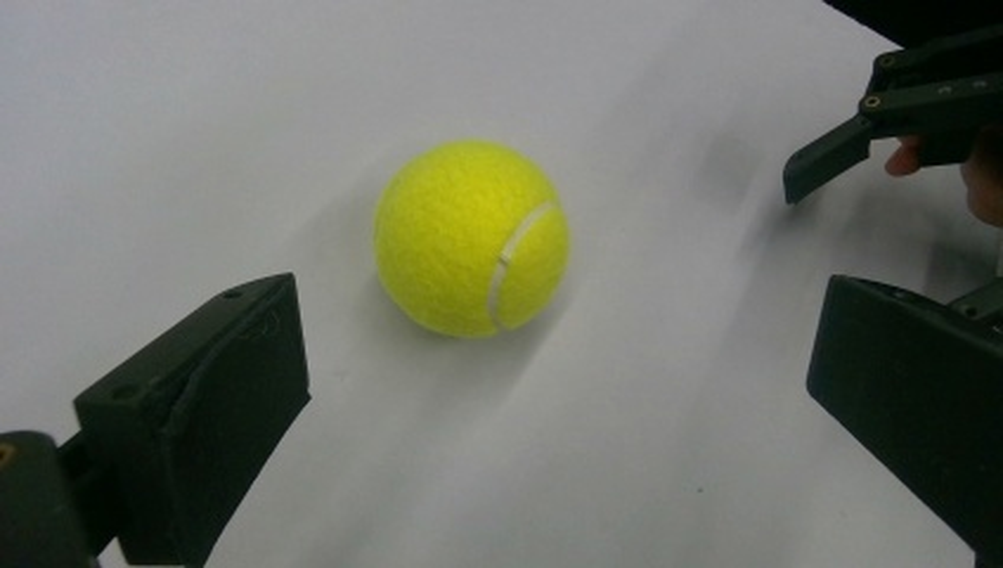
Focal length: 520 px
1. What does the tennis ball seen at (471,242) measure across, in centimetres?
6.1 centimetres.
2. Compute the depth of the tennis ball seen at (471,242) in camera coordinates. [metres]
0.146 metres.
